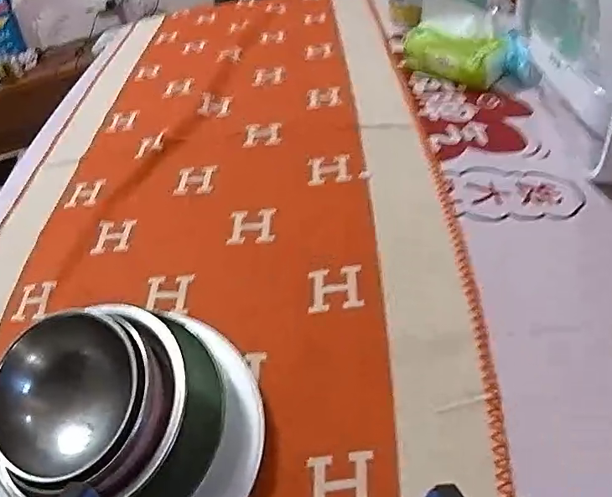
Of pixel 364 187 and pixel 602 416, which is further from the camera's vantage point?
pixel 364 187

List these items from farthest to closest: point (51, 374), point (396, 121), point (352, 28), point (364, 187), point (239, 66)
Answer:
point (352, 28) > point (239, 66) > point (396, 121) > point (364, 187) > point (51, 374)

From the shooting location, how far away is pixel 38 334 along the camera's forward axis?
0.967 feet

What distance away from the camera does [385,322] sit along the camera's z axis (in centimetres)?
40.2

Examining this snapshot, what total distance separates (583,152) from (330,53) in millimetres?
427

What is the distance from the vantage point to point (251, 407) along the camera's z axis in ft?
1.10

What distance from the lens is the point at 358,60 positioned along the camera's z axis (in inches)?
29.84

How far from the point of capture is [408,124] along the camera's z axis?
2.011 feet

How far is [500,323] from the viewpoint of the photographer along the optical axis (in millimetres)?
393

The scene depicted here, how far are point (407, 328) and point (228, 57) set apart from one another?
603 millimetres

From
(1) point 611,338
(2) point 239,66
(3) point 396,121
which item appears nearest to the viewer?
(1) point 611,338

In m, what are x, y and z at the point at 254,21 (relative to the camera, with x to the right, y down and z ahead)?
(-0.091, -0.451, 0.942)

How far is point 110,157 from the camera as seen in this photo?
24.82 inches

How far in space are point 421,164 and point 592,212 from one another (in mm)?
192

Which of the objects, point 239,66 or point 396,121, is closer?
point 396,121

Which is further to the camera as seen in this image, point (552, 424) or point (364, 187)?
point (364, 187)

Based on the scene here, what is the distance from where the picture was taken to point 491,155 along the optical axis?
560 millimetres

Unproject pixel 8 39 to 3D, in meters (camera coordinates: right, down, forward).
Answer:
(-1.408, -1.117, 2.105)

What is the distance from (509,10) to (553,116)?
0.50m

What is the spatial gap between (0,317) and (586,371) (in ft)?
1.76

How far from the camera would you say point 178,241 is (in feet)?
1.62

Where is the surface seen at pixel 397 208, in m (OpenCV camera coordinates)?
(0.090, -0.041, 0.501)

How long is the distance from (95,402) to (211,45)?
759 mm
